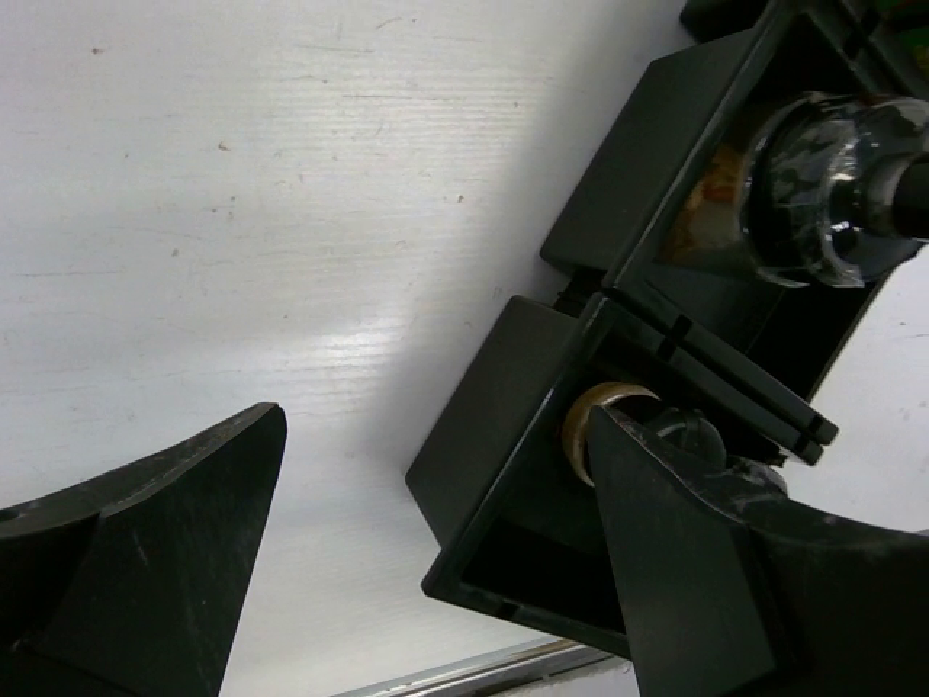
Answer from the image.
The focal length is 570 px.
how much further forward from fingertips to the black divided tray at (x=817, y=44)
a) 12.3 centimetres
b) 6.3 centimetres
a
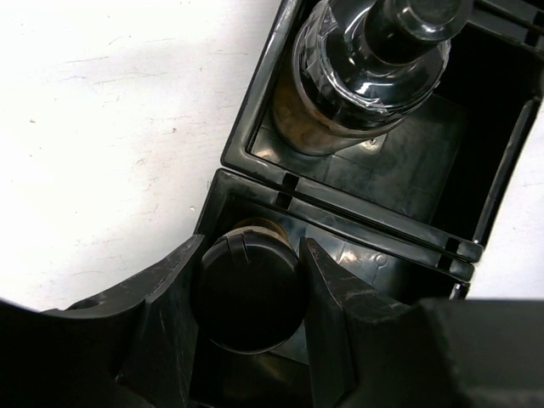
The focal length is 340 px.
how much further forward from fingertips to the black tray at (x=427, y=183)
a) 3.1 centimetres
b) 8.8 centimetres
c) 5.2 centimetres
b
